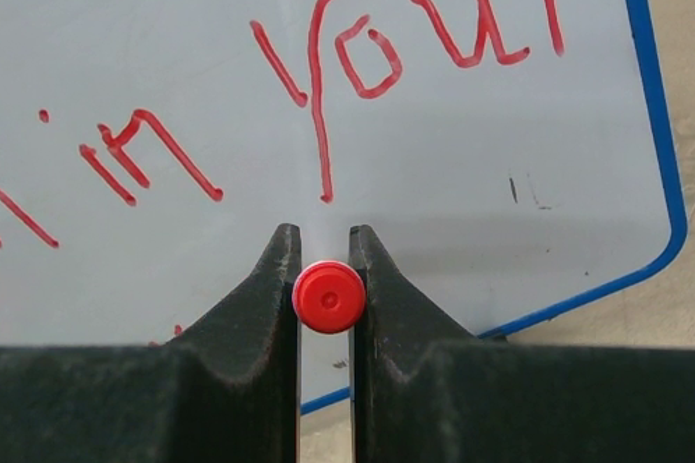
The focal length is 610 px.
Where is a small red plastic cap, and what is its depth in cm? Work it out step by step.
Pixel: (328, 287)
Opposite edges: (292, 297), (364, 297)
Span in the image = 364 - 292 = 72 px
True span ~ 1.1 cm
Distance = focal length * true span / span in the image = 610 * 1.1 / 72 = 9.3 cm
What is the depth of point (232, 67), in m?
0.17
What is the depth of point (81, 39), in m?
0.17
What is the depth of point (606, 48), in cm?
18.0
